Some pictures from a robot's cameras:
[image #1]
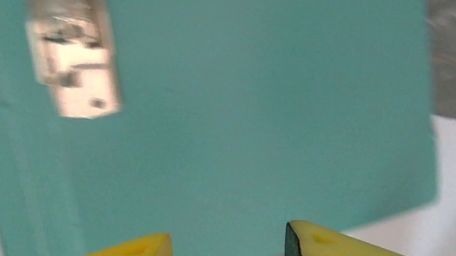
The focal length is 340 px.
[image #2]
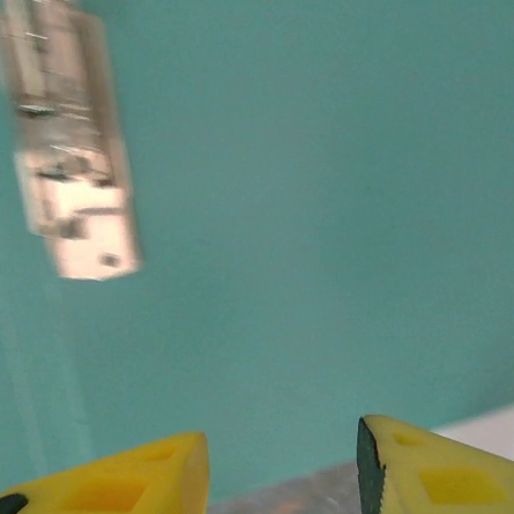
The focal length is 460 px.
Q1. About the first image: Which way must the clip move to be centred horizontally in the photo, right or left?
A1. right

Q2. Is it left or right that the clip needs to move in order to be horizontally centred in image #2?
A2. right

